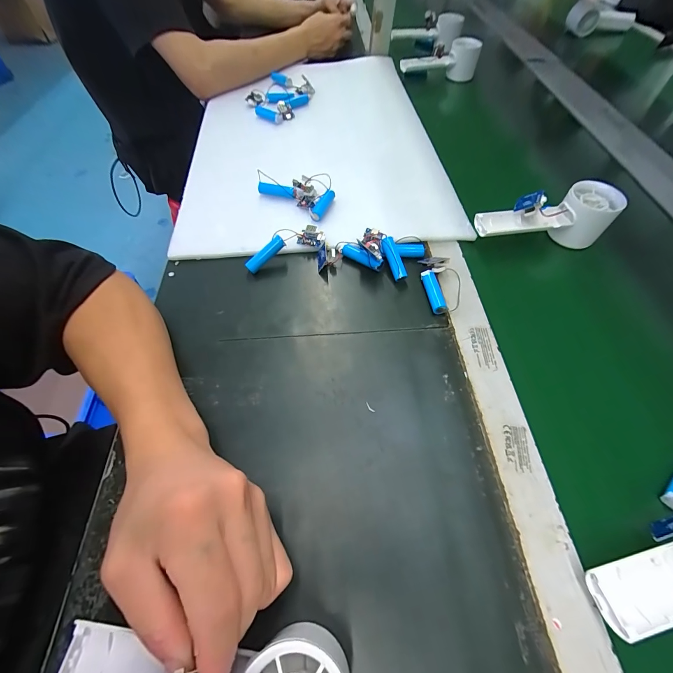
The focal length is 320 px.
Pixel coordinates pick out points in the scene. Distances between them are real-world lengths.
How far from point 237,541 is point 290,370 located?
0.534ft

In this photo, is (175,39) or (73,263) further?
(175,39)

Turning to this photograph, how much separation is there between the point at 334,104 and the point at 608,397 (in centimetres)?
69.8

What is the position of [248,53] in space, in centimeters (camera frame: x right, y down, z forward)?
(-15.9, -51.2, 58.5)

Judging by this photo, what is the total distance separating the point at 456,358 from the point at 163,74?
70.1cm

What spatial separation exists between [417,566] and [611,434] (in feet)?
1.34

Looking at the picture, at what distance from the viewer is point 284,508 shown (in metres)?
0.24

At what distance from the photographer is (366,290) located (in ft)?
1.18

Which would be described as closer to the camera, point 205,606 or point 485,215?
point 205,606

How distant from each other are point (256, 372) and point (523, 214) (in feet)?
1.17

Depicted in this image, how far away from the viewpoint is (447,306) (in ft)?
1.10

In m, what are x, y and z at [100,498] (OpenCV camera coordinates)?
(-0.177, 0.122, 0.243)

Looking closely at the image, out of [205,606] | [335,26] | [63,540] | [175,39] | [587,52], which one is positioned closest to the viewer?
[205,606]

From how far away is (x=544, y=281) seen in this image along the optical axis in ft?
1.45

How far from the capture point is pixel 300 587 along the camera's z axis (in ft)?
0.72

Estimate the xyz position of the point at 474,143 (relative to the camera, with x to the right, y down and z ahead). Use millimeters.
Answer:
(685, -955, 1600)

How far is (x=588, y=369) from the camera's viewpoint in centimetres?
46.6

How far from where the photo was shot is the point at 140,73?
0.58 metres

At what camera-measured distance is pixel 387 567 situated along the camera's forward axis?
22.5cm

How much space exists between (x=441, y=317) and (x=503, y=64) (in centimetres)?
154.0

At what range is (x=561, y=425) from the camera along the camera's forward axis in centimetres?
48.9

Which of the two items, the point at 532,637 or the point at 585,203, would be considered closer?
the point at 532,637

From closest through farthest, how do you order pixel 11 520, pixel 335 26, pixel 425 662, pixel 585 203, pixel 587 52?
pixel 425 662 < pixel 11 520 < pixel 585 203 < pixel 335 26 < pixel 587 52
